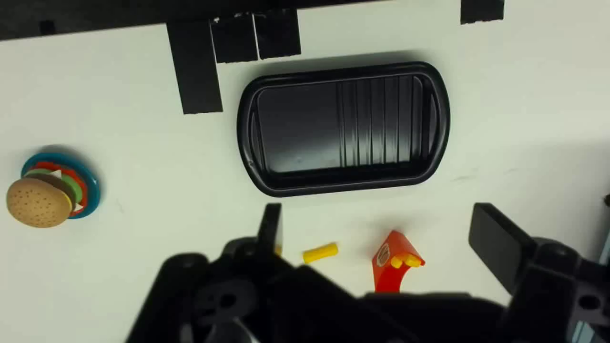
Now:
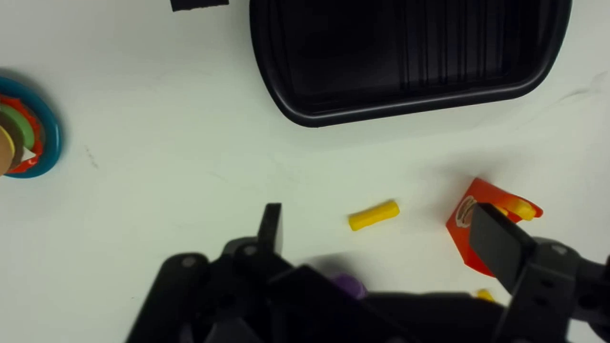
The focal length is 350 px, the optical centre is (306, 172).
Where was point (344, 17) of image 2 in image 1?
[302, 125]
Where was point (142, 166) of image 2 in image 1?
[156, 214]
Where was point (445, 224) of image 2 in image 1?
[371, 260]
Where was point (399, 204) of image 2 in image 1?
[338, 246]
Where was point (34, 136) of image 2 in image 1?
[82, 195]
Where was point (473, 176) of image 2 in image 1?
[391, 229]
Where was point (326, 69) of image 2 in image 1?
[289, 157]
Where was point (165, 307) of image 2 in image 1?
on the gripper
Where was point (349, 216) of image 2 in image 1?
[303, 252]
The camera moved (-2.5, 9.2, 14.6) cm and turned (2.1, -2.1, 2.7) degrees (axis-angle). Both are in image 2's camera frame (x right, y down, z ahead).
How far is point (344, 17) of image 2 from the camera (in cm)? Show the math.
In image 1: (302, 125)
Lens distortion: small
With the camera's turn undone = (302, 125) rotated by (-2.1, 2.1, -2.7) degrees = (313, 138)
Parallax in y = 138 - 17 = 121 px
Pixels from centre = 138 - 172 = -34 px
Depth = (focal length * move down - pixels from centre * move ahead) / parallax = (350 * 9.2 - (-34) * 14.6) / 121 = (3220 - (-496.4)) / 121 = 3716.4 / 121 = 30.7 cm
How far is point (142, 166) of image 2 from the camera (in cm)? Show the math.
In image 1: (156, 214)
Lens distortion: small
With the camera's turn undone = (156, 214) rotated by (-2.1, 2.1, -2.7) degrees = (173, 233)
Parallax in y = 233 - 166 = 67 px
Pixels from centre = 233 - 172 = 61 px
Depth = (focal length * move down - pixels from centre * move ahead) / parallax = (350 * 9.2 - 61 * 14.6) / 67 = (3220 - 890.6) / 67 = 2329.4 / 67 = 34.8 cm
